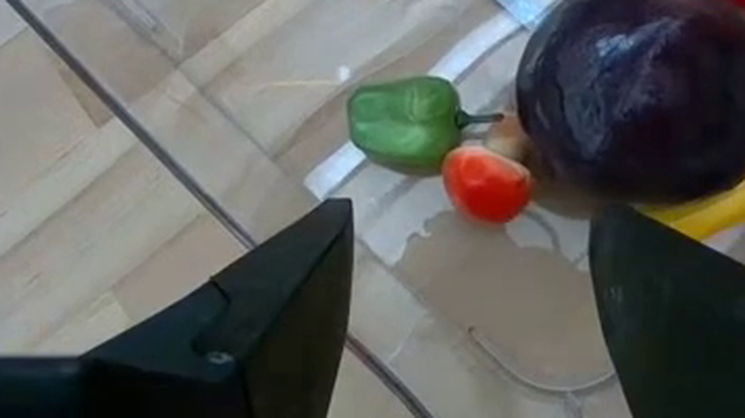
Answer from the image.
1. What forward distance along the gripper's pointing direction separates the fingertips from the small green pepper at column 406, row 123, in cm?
about 9.1 cm
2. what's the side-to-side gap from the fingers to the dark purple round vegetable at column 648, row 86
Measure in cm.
right 4.8 cm
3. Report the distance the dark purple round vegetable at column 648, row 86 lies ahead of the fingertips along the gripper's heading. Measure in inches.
about 2.4 in
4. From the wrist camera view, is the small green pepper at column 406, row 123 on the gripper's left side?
yes
